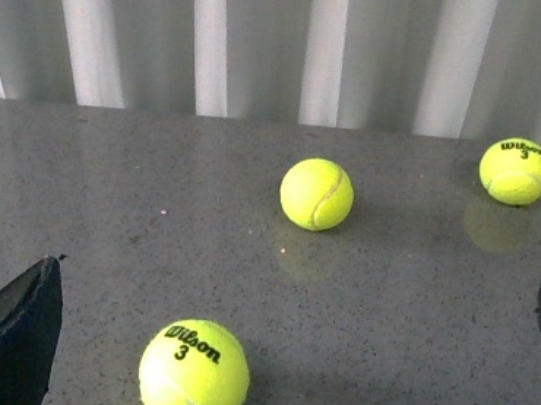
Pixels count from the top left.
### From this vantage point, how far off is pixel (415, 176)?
Close to 65.1 cm.

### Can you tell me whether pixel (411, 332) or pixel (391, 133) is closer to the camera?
Pixel (411, 332) is nearer the lens.

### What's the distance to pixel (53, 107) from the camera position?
Somewhere near 72.8 cm.

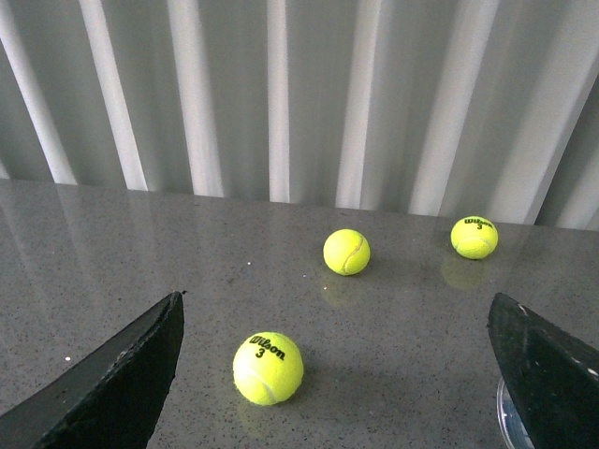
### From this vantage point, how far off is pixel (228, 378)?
Close to 39.2 cm.

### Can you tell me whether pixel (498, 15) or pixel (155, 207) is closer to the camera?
Pixel (498, 15) is nearer the lens.

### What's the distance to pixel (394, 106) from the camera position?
Somewhere near 63.0 cm.

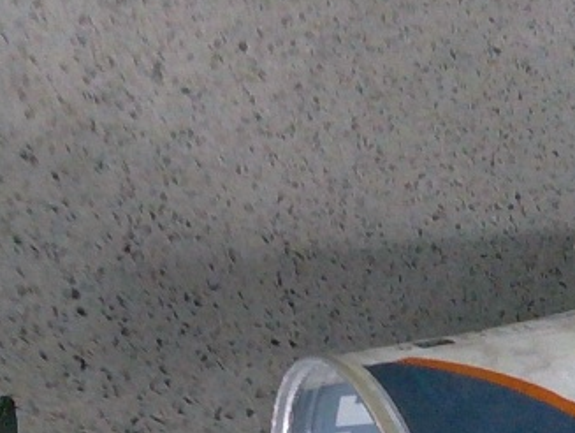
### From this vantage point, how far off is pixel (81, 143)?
Close to 20.4 cm.

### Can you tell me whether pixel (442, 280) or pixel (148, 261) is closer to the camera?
Pixel (148, 261) is nearer the lens.

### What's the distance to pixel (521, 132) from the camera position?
Somewhere near 27.2 cm.

